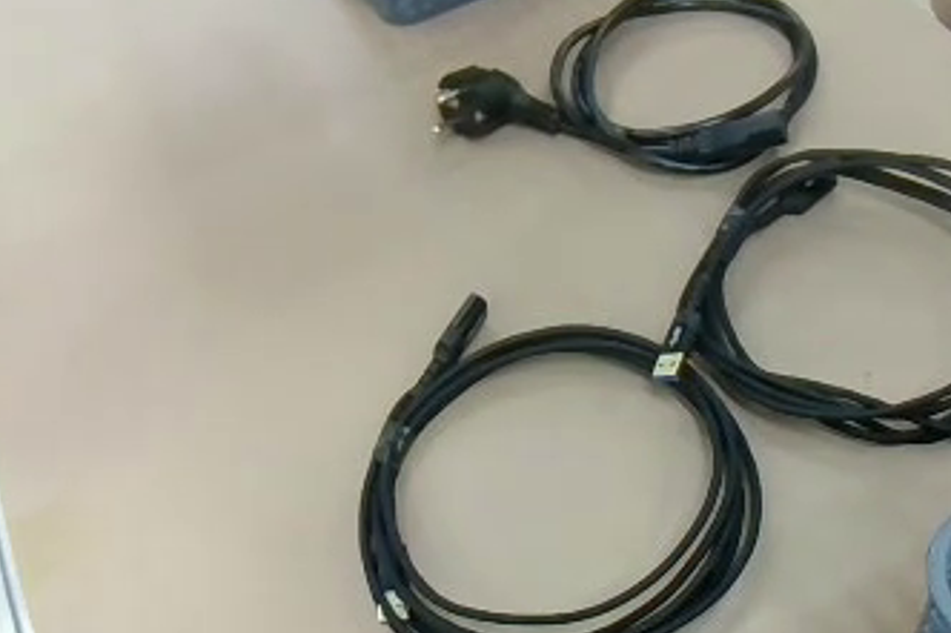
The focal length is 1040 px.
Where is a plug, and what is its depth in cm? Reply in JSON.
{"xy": [476, 98], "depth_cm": 53.3}
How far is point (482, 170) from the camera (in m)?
0.543
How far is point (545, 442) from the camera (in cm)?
45.6
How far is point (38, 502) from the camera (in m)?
0.461
